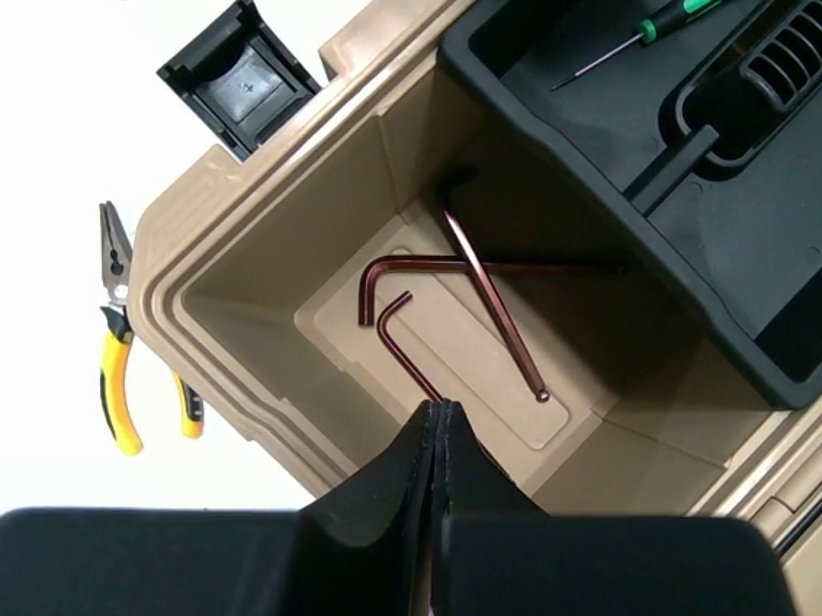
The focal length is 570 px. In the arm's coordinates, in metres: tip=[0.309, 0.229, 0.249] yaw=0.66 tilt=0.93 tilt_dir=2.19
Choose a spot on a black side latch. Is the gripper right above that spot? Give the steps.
Black side latch: pixel (240, 74)
Going straight down, the gripper lands at: (434, 391)
Gap right in the image ≈ -0.087 m
Gap up in the image ≈ 0.141 m
Image right, in the arm's axes = (cos(yaw), sin(yaw)) = (cos(0.66), sin(0.66)) = (0.790, 0.613)
Image up, in the arm's axes = (-sin(yaw), cos(yaw)) = (-0.613, 0.790)
Move = gap right × image right + gap up × image up = -0.087 × (0.790, 0.613) + 0.141 × (-0.613, 0.790) = (-0.155, 0.058) m
New position = tip + move = (0.309, 0.229) + (-0.155, 0.058) = (0.154, 0.287) m
Distance to move = √((-0.155)² + 0.058²) = 0.165 m
Lined up (within 0.02 m)? 0.165 ≥ 0.02, so no
